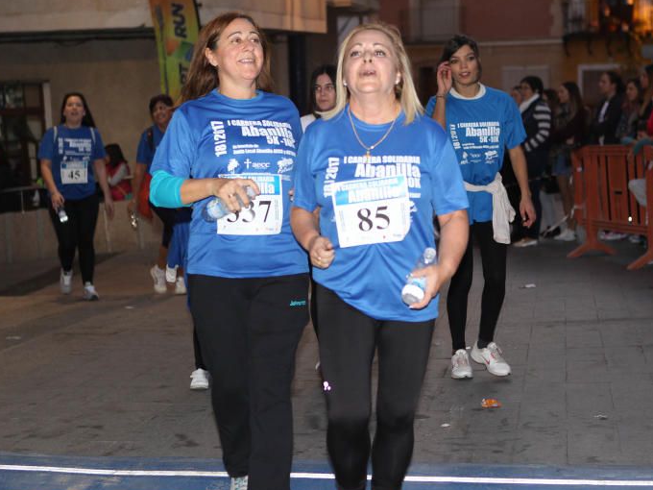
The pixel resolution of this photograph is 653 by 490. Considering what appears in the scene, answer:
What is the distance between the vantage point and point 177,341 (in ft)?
31.8

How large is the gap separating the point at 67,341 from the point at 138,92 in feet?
43.2

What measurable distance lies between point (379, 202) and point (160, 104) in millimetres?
7041

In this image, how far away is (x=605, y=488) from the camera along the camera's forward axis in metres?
5.39

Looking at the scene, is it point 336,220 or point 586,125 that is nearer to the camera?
point 336,220

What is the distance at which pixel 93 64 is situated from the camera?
73.9 ft

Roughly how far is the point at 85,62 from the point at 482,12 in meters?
25.5

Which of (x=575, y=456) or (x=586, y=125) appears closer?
(x=575, y=456)

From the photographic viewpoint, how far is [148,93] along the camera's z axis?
22483mm

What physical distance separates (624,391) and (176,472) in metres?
2.78

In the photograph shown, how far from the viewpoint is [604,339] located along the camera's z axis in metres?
8.97

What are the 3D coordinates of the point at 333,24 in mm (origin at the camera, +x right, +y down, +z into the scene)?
(182, -5481, 31744)

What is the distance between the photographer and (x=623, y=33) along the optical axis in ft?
143

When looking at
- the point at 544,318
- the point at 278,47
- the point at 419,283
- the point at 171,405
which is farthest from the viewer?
the point at 278,47

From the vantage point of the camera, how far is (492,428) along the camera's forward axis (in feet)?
21.5

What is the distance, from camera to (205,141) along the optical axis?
5.04 metres

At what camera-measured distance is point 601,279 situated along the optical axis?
1221 centimetres

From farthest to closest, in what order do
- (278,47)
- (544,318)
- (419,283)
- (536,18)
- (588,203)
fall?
1. (536,18)
2. (278,47)
3. (588,203)
4. (544,318)
5. (419,283)

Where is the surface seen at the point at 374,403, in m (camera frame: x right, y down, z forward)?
(0.27, 0.90, 7.24)

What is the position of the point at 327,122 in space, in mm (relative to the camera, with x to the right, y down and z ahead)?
(6, -458, 4765)

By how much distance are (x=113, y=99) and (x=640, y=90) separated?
414 inches

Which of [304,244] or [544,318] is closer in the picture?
[304,244]

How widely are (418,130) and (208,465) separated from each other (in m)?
2.17
